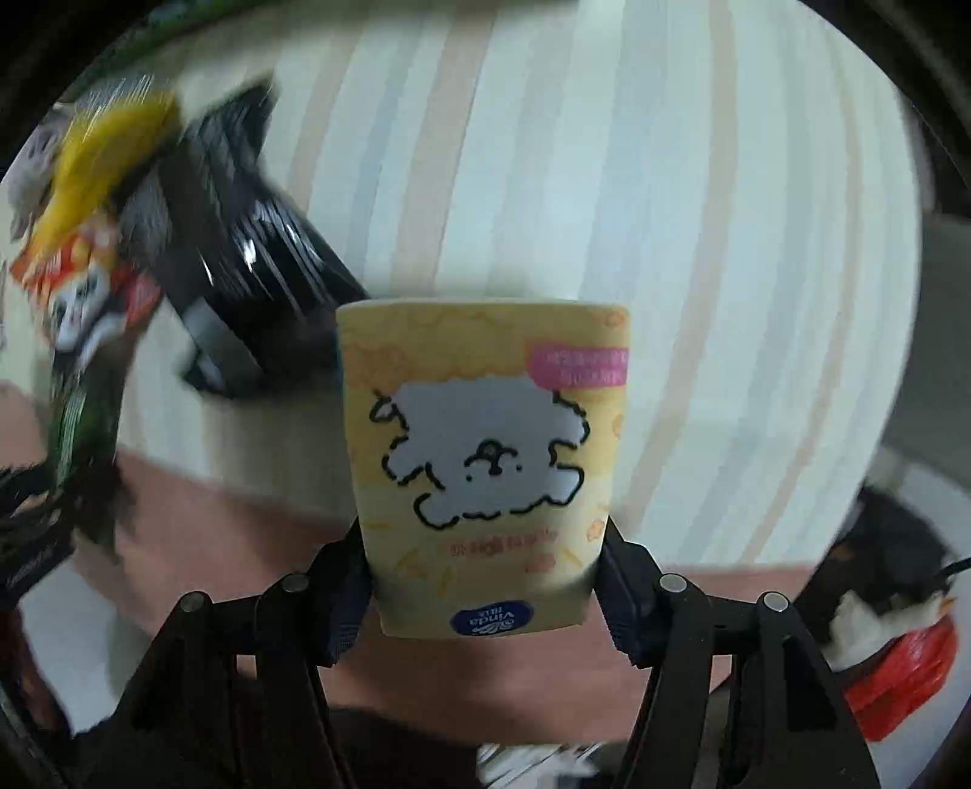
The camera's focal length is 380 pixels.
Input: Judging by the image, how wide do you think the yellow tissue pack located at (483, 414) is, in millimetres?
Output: Approx. 56 mm
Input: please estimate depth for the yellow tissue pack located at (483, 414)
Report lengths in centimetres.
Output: Approx. 7 cm
